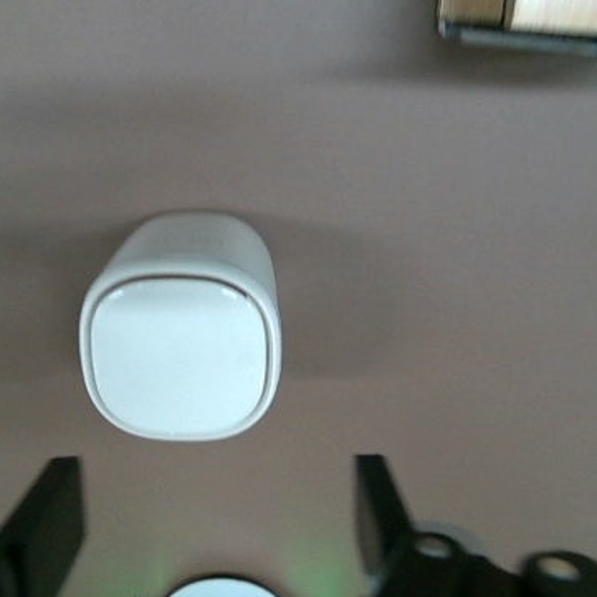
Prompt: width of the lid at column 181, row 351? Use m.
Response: Close to 0.118 m.

